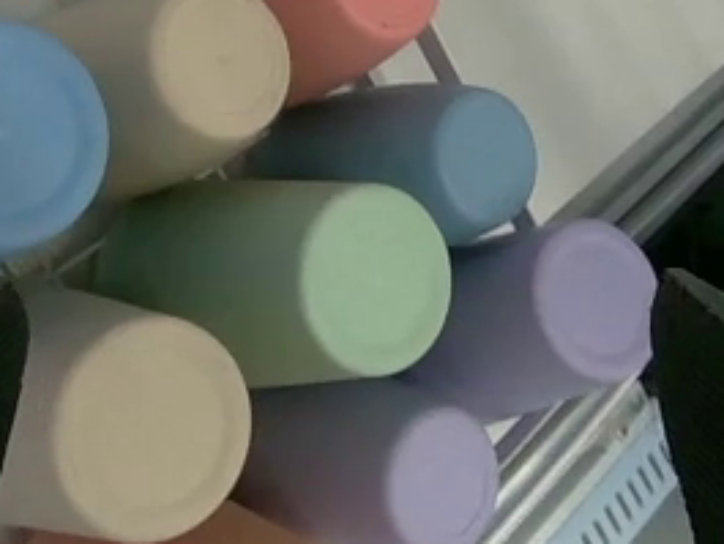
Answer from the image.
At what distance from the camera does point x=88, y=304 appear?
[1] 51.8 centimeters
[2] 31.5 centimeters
2
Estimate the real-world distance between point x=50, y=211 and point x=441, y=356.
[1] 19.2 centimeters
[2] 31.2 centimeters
1
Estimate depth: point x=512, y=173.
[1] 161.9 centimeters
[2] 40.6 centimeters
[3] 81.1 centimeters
2
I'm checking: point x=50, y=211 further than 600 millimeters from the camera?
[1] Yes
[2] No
2
